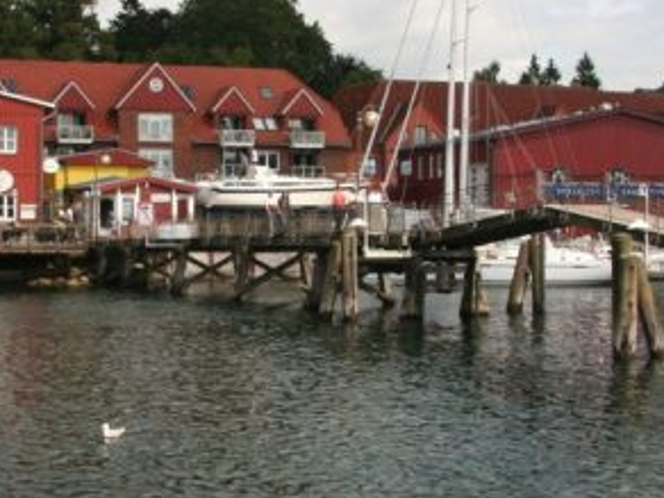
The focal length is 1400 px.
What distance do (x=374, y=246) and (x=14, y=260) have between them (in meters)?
20.0

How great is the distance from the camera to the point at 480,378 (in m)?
34.3

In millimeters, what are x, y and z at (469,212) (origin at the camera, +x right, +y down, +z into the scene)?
(4795, -1262, 48928)

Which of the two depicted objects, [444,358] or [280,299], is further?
[280,299]

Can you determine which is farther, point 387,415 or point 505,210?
point 505,210

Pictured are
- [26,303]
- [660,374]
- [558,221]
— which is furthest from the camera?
[26,303]

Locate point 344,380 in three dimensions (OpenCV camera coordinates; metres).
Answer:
(0.30, 3.17, 33.47)

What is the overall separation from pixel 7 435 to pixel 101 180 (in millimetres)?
47345

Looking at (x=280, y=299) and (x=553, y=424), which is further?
(x=280, y=299)

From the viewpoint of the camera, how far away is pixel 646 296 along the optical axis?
37.6 m

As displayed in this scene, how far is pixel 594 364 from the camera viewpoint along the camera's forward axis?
36.9 m

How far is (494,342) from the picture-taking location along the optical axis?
4284 cm

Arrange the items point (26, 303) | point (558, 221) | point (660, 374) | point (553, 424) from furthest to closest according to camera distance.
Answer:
point (26, 303), point (558, 221), point (660, 374), point (553, 424)

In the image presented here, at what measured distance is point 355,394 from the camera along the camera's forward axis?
3116cm

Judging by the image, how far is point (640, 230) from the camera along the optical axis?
38.6m

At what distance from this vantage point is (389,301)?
57075mm

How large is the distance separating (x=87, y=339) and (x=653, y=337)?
16251 mm

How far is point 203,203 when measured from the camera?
7366cm

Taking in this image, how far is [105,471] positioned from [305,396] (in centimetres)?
890

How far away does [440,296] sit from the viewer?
62759 mm

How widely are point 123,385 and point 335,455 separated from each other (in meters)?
9.32

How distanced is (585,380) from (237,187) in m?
40.5

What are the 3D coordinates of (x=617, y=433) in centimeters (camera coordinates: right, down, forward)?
(535, 346, 2628)
